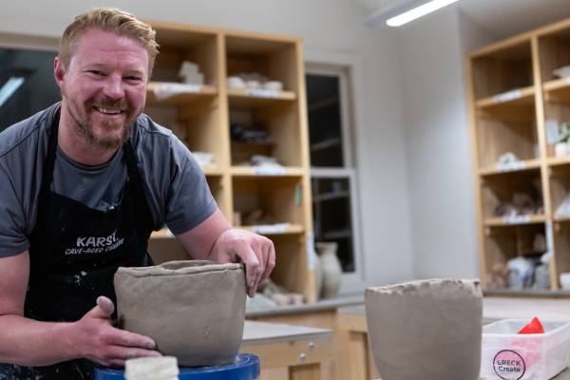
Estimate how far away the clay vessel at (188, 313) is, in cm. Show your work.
Edge pixels: (116, 308), (245, 308)
Actual span ≈ 21.2 cm
Span in the image = 245 − 116 = 129 px
Focal length ≈ 730 px
Depth = focal length × actual span / span in the image = 730 × 21.2 / 129 = 120.0 cm
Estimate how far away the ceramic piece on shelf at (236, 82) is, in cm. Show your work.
Edge pixels: (227, 82), (244, 82)
Actual span ≈ 10.0 cm
Span in the image = 244 − 227 = 17 px
Depth = focal length × actual span / span in the image = 730 × 10.0 / 17 = 429.4 cm
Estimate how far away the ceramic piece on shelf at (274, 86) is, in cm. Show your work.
Edge pixels: (263, 84), (283, 86)
Actual span ≈ 12.2 cm
Span in the image = √((283 − 263)² + (86 − 84)²) = 20 px
Depth = focal length × actual span / span in the image = 730 × 12.2 / 20 = 445.3 cm
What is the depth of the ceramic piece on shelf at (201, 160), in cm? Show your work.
Edge pixels: (192, 155), (214, 156)
Actual span ≈ 11.9 cm
Span in the image = √((214 − 192)² + (156 − 155)²) = 22 px
Depth = focal length × actual span / span in the image = 730 × 11.9 / 22 = 394.9 cm
